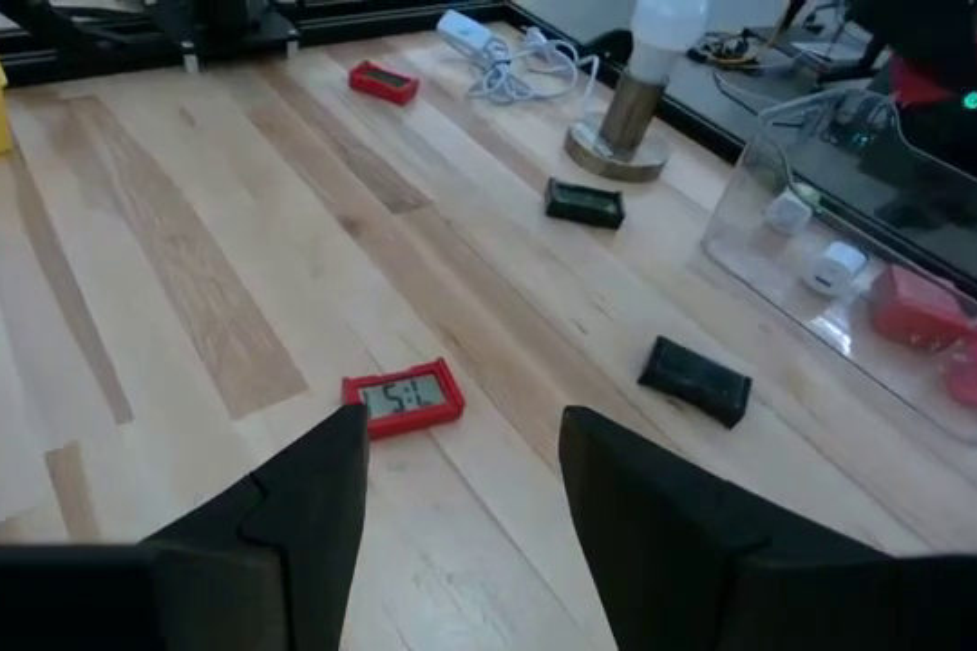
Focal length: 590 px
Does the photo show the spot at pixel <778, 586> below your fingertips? Yes.
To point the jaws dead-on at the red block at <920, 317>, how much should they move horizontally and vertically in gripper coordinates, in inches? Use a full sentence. Aligning the claw with the red block at <920, 317> in the end effector's frame takes 13in to the right and 3in down.
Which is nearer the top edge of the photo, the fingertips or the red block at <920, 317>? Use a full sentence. The red block at <920, 317> is closer to the top edge than the fingertips.
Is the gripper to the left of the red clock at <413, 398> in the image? No.
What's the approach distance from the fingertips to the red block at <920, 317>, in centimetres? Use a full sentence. Along the tool axis, the red block at <920, 317> sits beyond the tool tip by 28cm.
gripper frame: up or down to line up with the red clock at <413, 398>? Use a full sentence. For pointing at the red clock at <413, 398>, the required vertical shift in the gripper's frame is down.
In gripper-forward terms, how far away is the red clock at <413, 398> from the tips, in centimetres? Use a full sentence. The axial distance from the jaws to the red clock at <413, 398> is 19cm.
